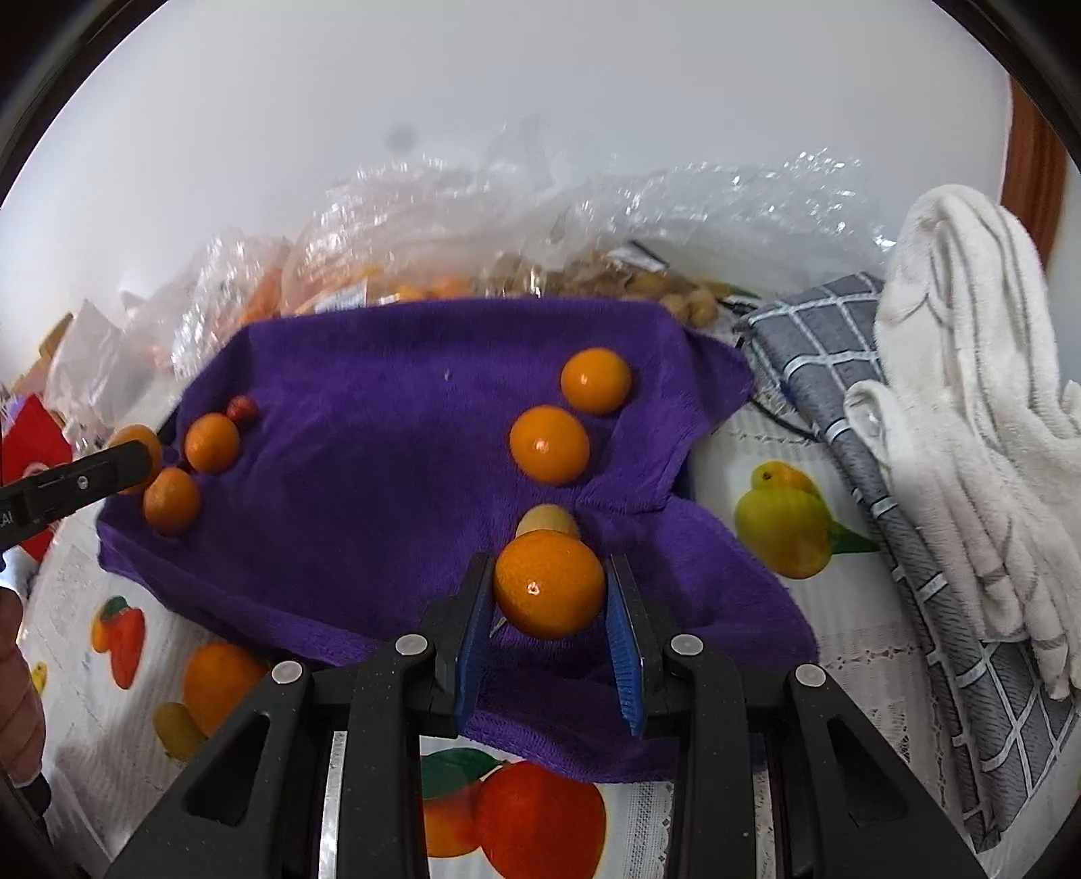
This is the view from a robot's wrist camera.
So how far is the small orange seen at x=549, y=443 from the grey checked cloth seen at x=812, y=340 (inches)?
6.2
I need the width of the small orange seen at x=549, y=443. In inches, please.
1.4
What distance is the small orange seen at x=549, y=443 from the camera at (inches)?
6.6
